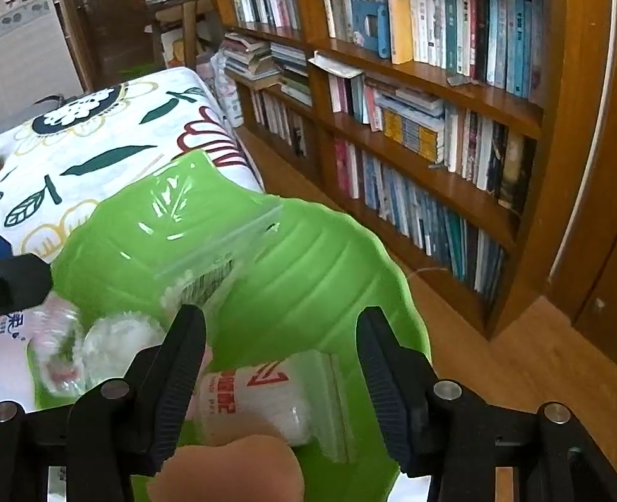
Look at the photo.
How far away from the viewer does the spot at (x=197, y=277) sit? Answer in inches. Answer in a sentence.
The camera is 8.1 inches from the spot at (x=197, y=277).

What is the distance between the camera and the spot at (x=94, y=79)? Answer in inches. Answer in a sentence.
It's roughly 122.5 inches from the lens.

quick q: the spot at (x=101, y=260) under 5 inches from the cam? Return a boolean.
false

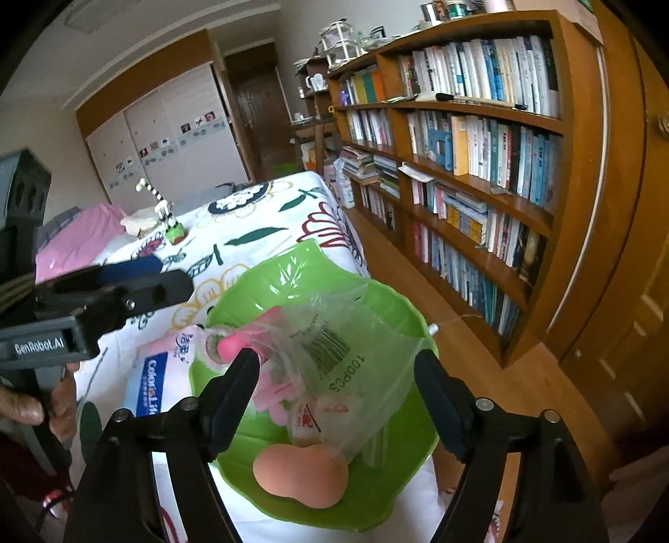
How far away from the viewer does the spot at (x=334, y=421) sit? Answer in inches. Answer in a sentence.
The camera is 5.2 inches from the spot at (x=334, y=421).

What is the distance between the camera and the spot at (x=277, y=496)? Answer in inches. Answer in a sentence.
It's roughly 4.2 inches from the lens.

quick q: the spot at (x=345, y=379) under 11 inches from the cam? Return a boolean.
true

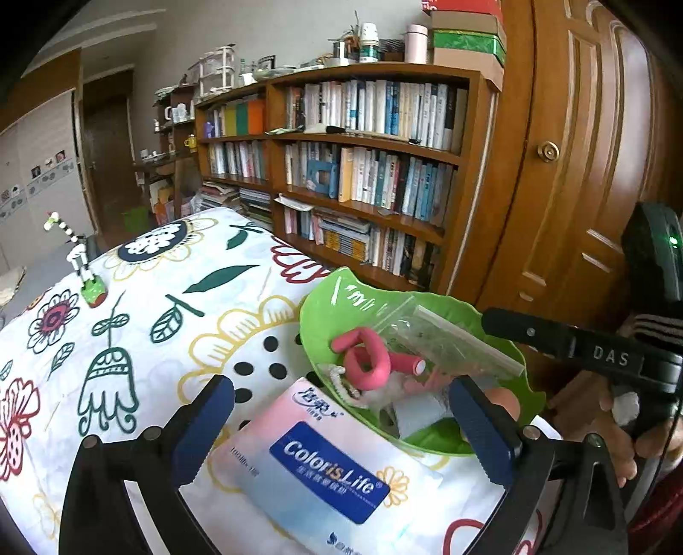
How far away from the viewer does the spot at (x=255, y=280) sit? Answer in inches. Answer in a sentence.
The camera is 13.2 inches from the spot at (x=255, y=280).

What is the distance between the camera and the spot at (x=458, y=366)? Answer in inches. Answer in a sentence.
It's roughly 8.1 inches from the lens.

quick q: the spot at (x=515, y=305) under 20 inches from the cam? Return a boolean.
false

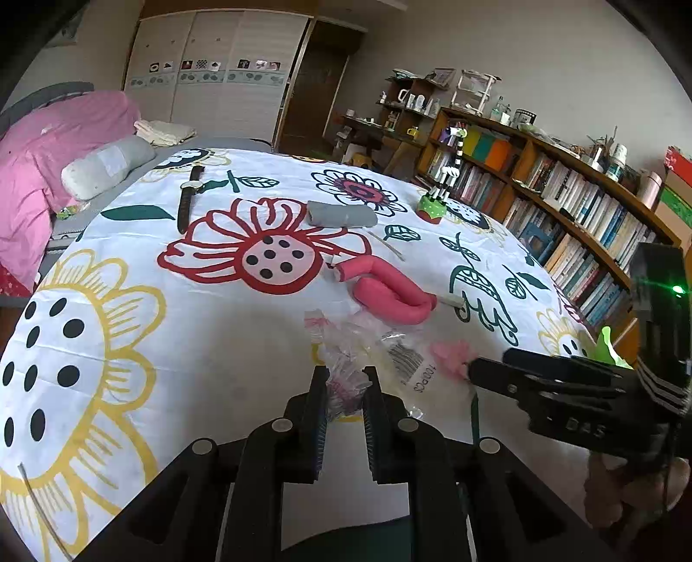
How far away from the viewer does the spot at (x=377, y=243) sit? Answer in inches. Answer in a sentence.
The camera is 11.2 inches from the spot at (x=377, y=243).

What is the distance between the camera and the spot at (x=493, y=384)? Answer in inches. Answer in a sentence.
It's roughly 5.6 inches from the lens.

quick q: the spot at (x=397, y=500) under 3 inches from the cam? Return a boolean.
false

